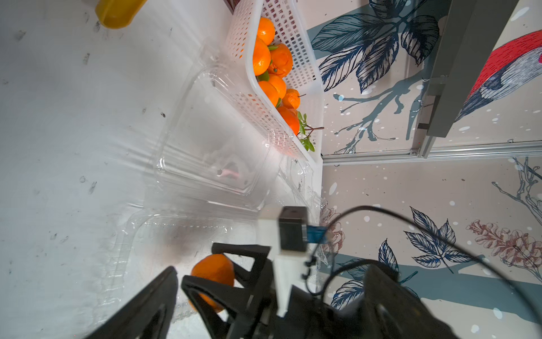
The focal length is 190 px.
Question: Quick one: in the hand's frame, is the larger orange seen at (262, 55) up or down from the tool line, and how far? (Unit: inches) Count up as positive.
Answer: 3.9

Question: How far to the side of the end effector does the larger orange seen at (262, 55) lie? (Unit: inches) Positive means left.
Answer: 0.5

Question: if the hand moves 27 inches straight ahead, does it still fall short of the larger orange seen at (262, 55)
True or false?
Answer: False.

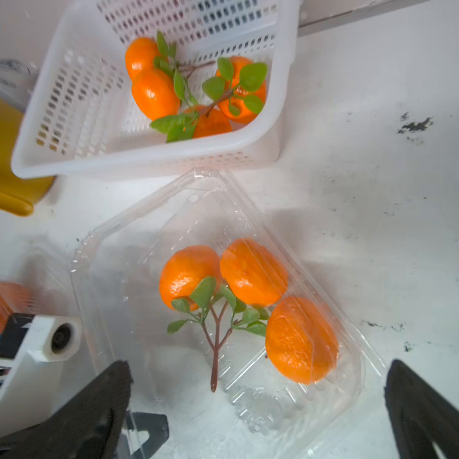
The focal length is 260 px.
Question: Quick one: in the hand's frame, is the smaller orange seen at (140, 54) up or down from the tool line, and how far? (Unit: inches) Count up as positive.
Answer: 5.0

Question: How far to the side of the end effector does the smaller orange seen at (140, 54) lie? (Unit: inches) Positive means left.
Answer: 6.2

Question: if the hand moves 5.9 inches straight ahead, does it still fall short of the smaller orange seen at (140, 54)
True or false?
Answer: True.

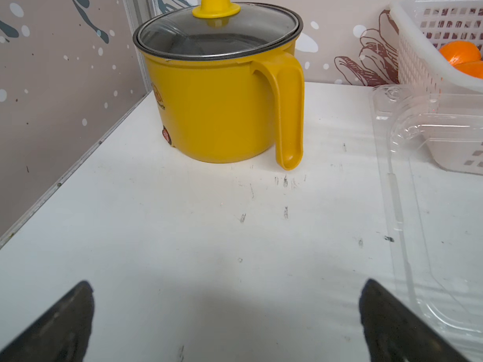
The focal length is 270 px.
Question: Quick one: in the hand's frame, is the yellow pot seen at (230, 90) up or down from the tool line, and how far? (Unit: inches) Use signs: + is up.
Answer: 0.8

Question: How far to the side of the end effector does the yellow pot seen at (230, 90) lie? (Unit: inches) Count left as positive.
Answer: -0.2

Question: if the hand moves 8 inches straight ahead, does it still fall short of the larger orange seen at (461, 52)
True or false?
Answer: True.

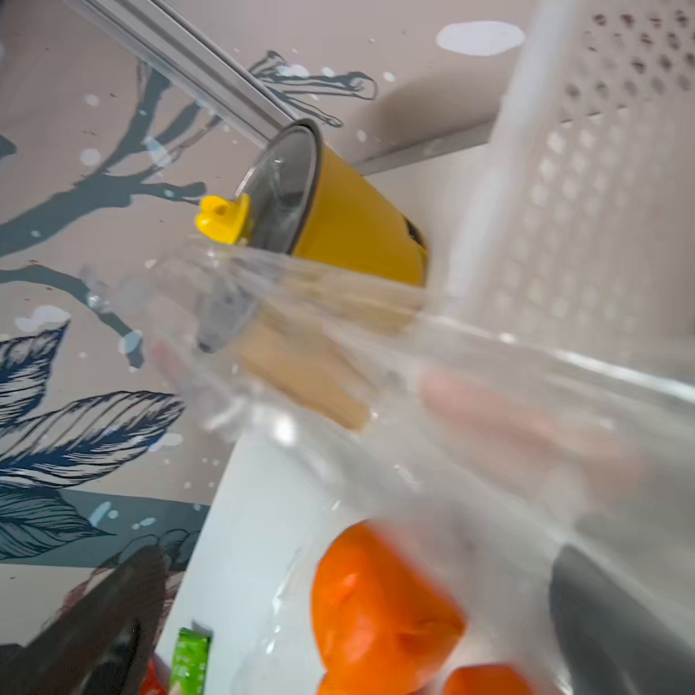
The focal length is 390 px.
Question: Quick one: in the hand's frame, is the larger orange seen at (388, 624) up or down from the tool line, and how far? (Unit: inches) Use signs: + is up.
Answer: -3.5

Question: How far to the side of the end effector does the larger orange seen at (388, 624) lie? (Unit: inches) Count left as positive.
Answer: -0.5

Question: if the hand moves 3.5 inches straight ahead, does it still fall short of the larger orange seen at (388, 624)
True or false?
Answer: False.

